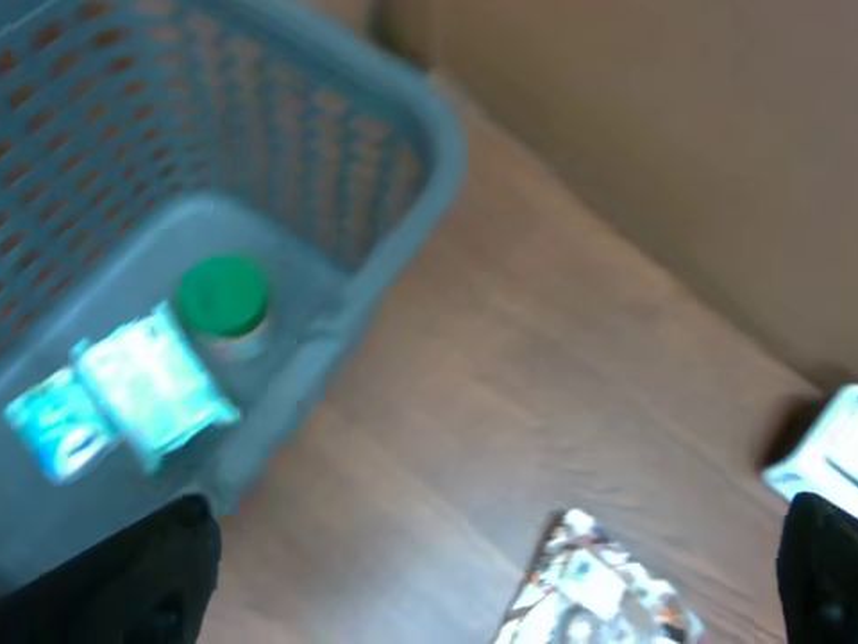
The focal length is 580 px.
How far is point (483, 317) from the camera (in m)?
0.625
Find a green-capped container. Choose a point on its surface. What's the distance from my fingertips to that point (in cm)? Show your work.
Where the fingertips would meet: pixel (465, 529), depth: about 9.5 cm
Green-capped container: pixel (226, 294), depth: about 45.8 cm
Forward = object depth - fingertip depth = 45.8 - 9.5 = 36.3 cm
Right of the fingertips: about -19.3 cm
Down from the fingertips: about -5.7 cm
Distance = sqrt(forward^2 + right^2 + down^2) = sqrt(36.3^2 + (-19.3)^2 + (-5.7)^2) = 41.5 cm
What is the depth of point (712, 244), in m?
0.653
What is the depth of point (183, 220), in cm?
56.2
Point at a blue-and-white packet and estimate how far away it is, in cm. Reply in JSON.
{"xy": [122, 394], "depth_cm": 47.0}
